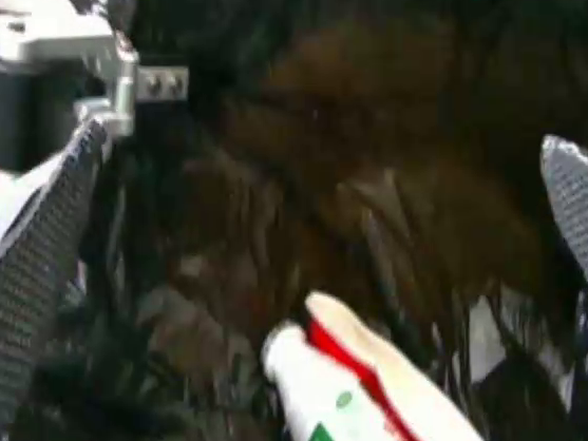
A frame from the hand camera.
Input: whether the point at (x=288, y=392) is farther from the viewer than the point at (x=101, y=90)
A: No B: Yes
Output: B
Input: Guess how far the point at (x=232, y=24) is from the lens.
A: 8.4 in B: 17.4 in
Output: A
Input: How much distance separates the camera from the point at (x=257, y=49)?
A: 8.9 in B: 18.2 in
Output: A
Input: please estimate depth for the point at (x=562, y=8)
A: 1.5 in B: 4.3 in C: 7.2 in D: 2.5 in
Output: C
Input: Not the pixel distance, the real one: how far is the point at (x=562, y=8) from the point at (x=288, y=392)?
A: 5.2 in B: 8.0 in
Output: B
